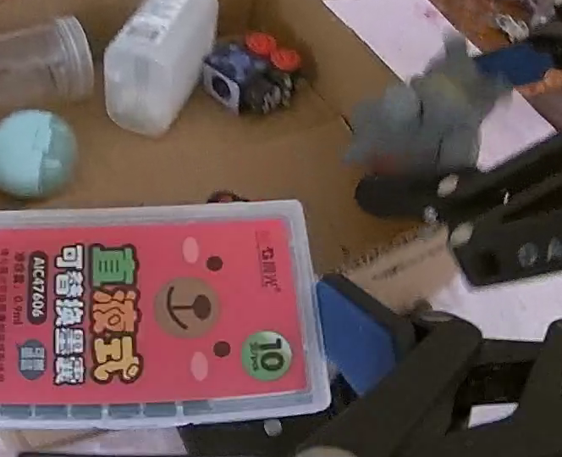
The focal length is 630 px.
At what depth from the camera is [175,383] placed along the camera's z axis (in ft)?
0.442

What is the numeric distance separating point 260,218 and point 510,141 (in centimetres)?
35.1

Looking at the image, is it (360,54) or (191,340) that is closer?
(191,340)

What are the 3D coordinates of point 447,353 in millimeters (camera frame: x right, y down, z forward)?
(26, 19, 93)

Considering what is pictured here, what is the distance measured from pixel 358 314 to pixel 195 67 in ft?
0.924

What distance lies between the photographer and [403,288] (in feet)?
1.005

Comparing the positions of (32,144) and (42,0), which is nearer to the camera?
(32,144)

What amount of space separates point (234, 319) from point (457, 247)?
0.229 ft

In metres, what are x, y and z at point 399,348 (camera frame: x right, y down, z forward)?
(0.021, 0.021, 0.108)

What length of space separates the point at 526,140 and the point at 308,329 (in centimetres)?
37.0

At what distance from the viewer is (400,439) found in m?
0.072

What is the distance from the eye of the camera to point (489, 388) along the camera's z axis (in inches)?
3.80

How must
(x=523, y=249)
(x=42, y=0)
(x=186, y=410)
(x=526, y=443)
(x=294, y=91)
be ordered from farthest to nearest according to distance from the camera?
(x=294, y=91), (x=42, y=0), (x=523, y=249), (x=186, y=410), (x=526, y=443)

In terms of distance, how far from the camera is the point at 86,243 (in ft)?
0.467

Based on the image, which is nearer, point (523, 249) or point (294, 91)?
point (523, 249)

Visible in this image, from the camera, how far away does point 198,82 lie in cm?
40.1

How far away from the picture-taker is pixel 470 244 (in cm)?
17.1

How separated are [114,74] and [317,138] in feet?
0.425

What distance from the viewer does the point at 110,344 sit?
0.441 feet

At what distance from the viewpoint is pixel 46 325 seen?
0.436 ft

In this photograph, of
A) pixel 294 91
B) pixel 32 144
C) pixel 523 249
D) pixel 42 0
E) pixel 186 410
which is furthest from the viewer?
pixel 294 91

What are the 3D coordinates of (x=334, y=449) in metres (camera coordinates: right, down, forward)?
(0.007, 0.026, 0.070)

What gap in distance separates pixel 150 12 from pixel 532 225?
0.264m
